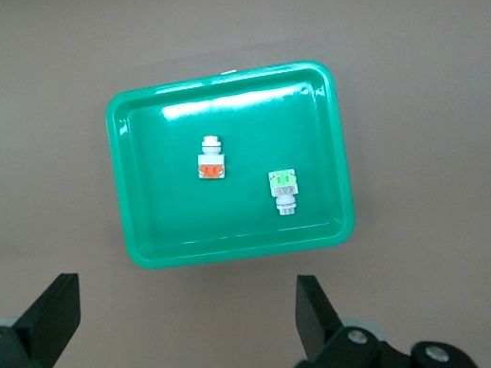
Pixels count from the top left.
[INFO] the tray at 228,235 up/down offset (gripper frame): down by 0.108 m
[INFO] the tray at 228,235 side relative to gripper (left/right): right
